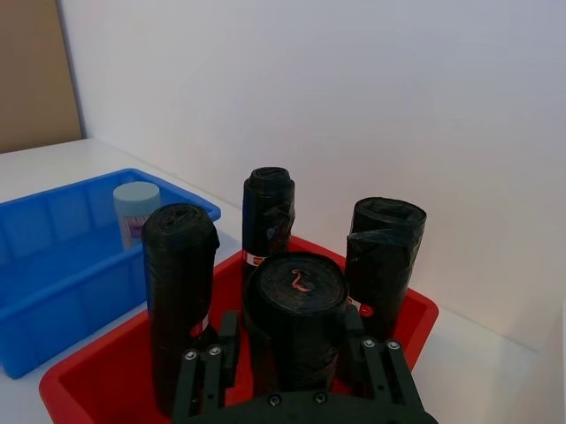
**Let me know the depth of point (443,224). Report lengths in centimeters. A rough figure will do.**
Around 37 centimetres.

**Report the depth value at point (213,170). Report lengths in centimeters. A rough figure will do.**
Estimated at 56 centimetres.

**Could you estimate how far point (140,159) is from the camera in centimeters? A rough figure will do.**
It's 68 centimetres away.

**Can you tell me whether point (150,177) or point (49,356) is closer to the camera?**
Point (49,356) is closer to the camera.

**I'd like the distance from the camera to point (339,102). Report lengths in centimeters. A rough figure will do.**
Maybe 39 centimetres.

**For this image, determine the depth of point (383,154). Report lengths in centimeters. A rough figure will do.**
That's 38 centimetres.

